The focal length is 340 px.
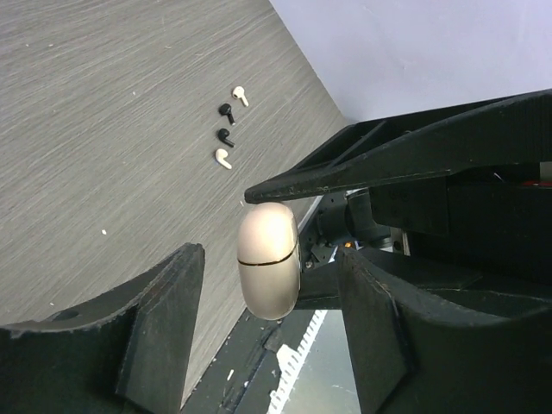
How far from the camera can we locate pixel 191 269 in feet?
0.407

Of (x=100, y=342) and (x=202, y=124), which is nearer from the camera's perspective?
(x=100, y=342)

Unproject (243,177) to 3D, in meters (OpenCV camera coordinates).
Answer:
(-0.048, -0.046, 0.490)

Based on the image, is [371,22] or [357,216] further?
[371,22]

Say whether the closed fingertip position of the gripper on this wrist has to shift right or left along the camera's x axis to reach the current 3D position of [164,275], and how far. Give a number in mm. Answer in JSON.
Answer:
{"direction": "left", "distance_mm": 31}

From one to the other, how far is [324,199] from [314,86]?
239 mm

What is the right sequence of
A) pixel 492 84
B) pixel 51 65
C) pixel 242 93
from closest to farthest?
pixel 51 65 → pixel 242 93 → pixel 492 84

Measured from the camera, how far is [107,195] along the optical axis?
0.357 m

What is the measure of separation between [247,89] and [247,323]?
35.4cm

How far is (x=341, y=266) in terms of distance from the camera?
0.431 feet

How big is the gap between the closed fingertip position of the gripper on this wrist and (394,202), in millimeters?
77

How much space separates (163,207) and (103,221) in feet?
0.226

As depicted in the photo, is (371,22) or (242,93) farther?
(371,22)

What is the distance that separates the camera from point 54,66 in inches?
13.82

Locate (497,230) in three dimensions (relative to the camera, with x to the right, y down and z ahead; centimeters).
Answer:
(9.2, 0.9, 13.9)

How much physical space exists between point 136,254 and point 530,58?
66.1 centimetres

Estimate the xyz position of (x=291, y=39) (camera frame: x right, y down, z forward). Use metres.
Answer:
(0.028, -0.328, 0.652)

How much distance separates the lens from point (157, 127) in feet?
1.362

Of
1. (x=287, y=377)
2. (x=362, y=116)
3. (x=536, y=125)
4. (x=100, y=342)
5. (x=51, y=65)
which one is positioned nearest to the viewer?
(x=100, y=342)

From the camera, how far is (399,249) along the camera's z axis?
7.78 inches

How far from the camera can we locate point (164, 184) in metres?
0.404

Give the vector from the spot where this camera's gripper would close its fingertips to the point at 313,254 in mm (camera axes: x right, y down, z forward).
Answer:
(61, 55, 389)

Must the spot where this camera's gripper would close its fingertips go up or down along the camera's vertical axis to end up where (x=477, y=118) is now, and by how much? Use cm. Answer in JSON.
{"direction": "up", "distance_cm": 5.0}

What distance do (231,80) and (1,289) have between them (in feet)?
1.280

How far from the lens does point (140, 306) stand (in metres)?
0.080

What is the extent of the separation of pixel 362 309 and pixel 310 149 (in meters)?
0.534

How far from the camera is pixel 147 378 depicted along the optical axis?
8.2cm
